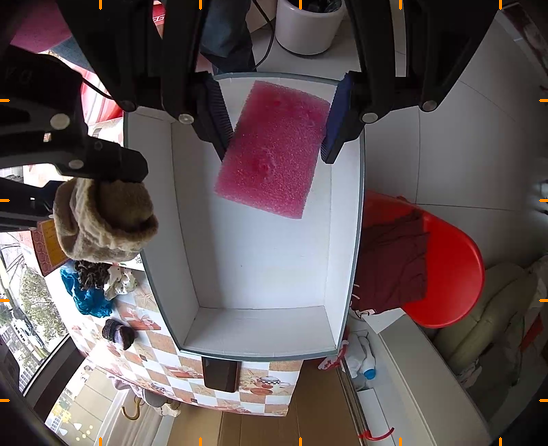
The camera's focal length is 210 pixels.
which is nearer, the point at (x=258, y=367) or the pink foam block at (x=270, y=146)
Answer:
The pink foam block at (x=270, y=146)
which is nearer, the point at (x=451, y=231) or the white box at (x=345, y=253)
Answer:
The white box at (x=345, y=253)
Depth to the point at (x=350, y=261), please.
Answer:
185 millimeters
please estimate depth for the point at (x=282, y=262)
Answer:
282 millimeters
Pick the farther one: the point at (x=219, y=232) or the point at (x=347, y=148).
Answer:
The point at (x=219, y=232)
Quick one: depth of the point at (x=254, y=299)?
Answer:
297 millimeters
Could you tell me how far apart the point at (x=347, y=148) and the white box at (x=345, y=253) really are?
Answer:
102 millimeters
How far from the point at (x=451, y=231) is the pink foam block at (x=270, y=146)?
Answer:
608 millimeters
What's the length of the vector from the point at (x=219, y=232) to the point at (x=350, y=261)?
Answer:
169 millimeters
